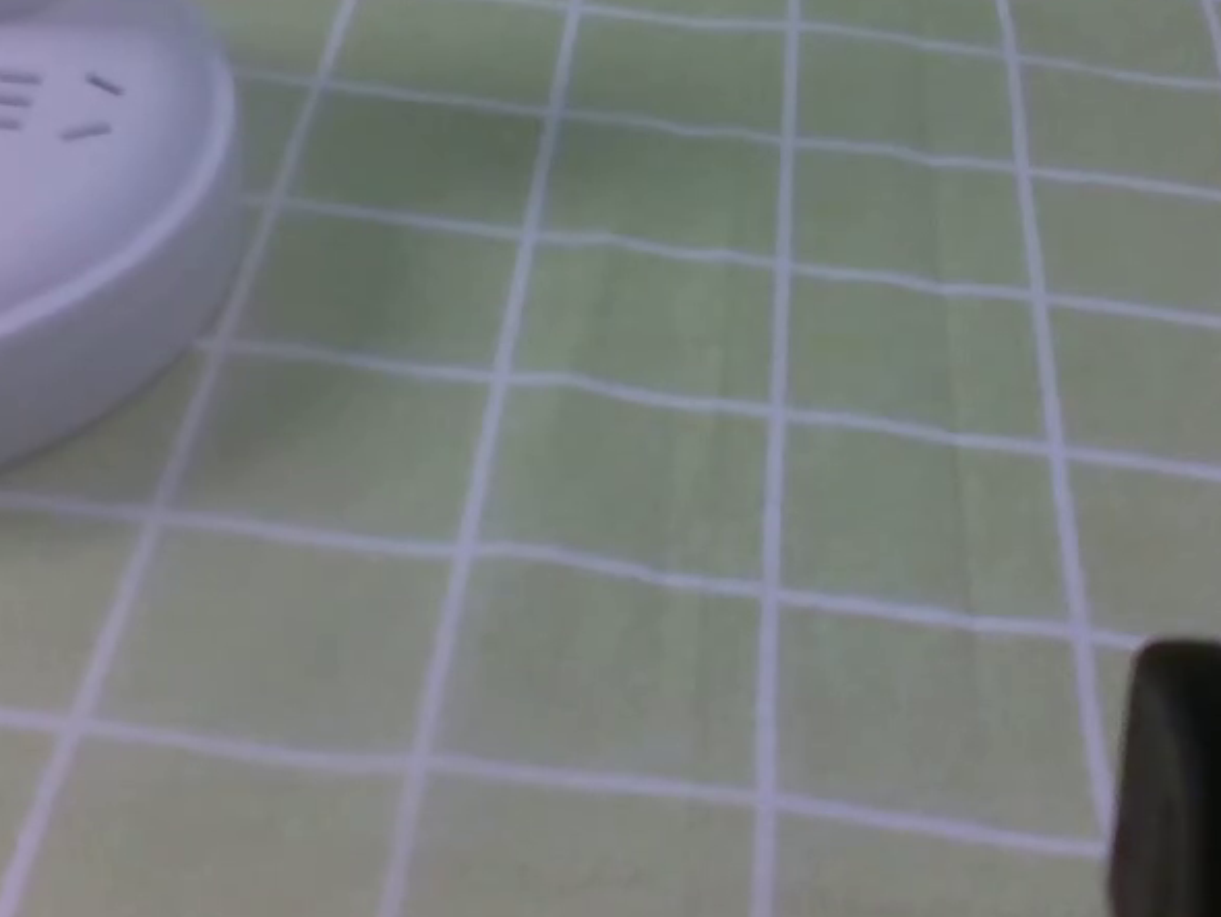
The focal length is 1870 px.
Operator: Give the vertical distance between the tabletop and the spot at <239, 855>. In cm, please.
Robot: 0.0 centimeters
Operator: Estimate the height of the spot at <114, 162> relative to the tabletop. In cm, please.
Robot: 3.0 centimeters
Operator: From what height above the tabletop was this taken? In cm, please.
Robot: 22.6 centimeters
